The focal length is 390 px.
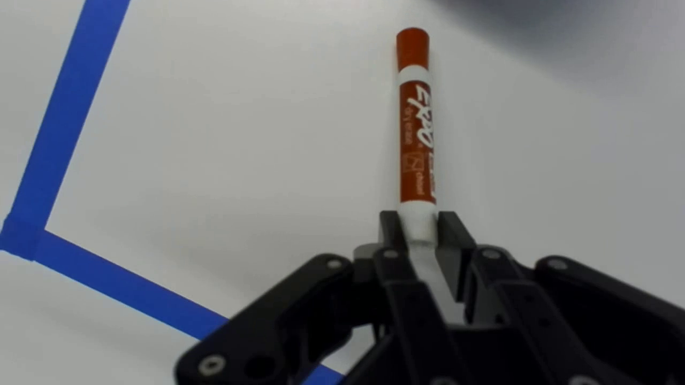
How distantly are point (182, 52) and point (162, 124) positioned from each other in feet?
0.145

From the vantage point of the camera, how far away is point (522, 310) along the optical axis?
9.3cm

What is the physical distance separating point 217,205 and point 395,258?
154mm

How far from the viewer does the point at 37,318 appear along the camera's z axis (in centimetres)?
26.9

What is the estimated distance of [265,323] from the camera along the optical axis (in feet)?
0.310

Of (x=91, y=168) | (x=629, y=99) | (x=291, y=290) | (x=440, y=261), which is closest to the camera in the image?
(x=291, y=290)

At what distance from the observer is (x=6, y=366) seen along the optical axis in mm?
278

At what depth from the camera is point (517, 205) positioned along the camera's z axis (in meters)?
0.234

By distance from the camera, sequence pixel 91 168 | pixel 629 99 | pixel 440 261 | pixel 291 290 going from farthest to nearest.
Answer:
pixel 91 168, pixel 629 99, pixel 440 261, pixel 291 290

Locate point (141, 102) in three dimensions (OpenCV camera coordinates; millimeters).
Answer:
(-122, -55, 235)

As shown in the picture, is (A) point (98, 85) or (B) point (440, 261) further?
(A) point (98, 85)

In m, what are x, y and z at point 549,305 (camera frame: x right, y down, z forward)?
(0.050, 0.027, 0.095)

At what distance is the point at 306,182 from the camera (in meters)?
0.238

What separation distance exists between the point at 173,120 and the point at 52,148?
0.265 ft

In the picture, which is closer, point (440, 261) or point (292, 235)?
point (440, 261)

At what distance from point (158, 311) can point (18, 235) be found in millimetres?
103

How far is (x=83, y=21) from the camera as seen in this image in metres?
0.228

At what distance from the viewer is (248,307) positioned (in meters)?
0.101

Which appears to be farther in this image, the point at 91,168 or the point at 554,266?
the point at 91,168

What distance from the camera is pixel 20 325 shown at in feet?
0.888

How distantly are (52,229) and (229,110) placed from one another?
14.3cm

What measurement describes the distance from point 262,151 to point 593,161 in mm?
193

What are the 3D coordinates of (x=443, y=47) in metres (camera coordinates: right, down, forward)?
(0.055, -0.082, 0.219)
